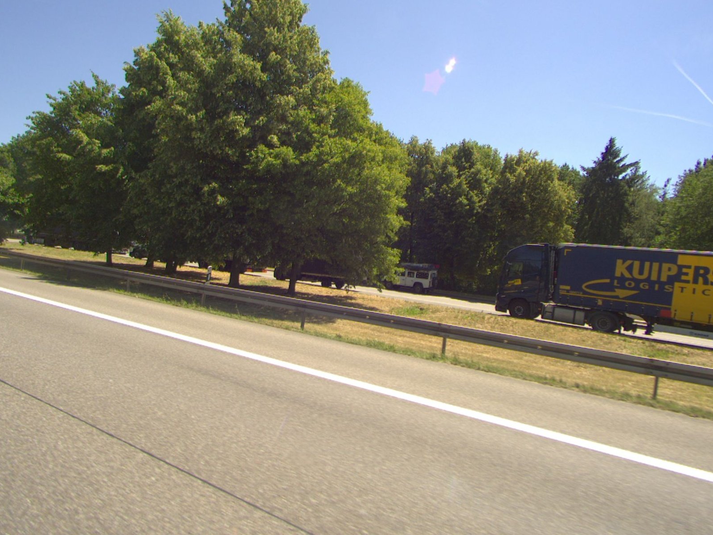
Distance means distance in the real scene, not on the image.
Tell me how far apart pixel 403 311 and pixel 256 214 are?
8.80m

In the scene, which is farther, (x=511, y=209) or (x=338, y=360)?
(x=511, y=209)

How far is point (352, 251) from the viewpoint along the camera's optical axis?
23273 mm

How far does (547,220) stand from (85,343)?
119ft

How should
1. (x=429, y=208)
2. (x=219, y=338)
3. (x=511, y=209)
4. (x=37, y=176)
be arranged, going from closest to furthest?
1. (x=219, y=338)
2. (x=37, y=176)
3. (x=511, y=209)
4. (x=429, y=208)

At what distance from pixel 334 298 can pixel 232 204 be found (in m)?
7.75

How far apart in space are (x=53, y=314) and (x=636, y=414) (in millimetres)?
11077

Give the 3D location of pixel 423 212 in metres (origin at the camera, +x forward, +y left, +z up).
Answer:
(41.35, -6.23, 4.90)

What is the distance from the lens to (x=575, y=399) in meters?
7.45

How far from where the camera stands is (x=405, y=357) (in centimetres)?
951

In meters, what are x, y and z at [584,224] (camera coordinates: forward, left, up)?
(65.50, -33.12, 6.05)

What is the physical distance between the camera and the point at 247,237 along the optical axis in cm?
1853

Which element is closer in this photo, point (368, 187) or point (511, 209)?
point (368, 187)

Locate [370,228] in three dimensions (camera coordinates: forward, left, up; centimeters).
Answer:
(2126, -64, 181)

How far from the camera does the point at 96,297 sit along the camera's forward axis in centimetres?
1320

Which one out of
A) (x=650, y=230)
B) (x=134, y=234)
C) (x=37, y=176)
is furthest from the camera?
(x=650, y=230)

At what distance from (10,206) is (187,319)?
3579 cm

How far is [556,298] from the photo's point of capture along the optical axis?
21918 millimetres

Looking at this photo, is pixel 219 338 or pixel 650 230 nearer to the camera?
pixel 219 338

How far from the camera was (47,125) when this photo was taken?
26.7 m

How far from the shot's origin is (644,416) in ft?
22.7

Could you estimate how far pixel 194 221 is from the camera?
60.7 feet

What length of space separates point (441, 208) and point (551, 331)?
21.9 meters
